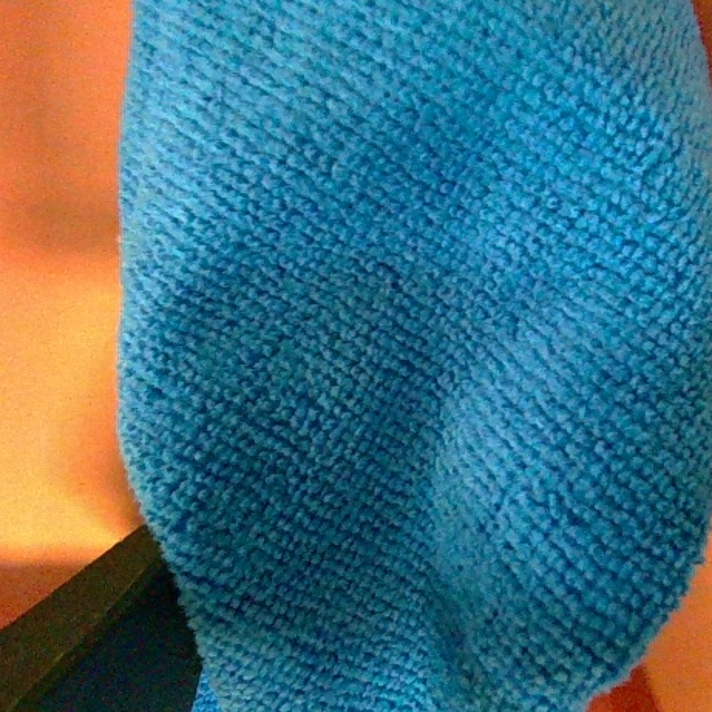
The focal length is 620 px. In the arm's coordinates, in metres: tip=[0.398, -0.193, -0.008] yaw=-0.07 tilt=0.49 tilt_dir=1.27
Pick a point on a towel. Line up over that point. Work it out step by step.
Towel: at (419, 342)
Going straight down, the gripper lands at: (482, 486)
Gap right in the picture ≈ -0.013 m
Gap up in the picture ≈ 0.024 m
Picture right, in the arm's axes = (cos(yaw), sin(yaw)) = (cos(-0.07), sin(-0.07)) = (0.998, -0.070)
Picture up, in the arm's axes = (-sin(yaw), cos(yaw)) = (0.070, 0.998)
Move = gap right × picture right + gap up × picture up = -0.013 × (0.998, -0.070) + 0.024 × (0.070, 0.998) = (-0.011, 0.025) m
New position = tip + move = (0.398, -0.193) + (-0.011, 0.025) = (0.387, -0.168) m
Length of the move = √((-0.011)² + 0.025²) = 0.027 m
Lined up before the move (within 0.02 m)? 0.027 ≥ 0.02, so no
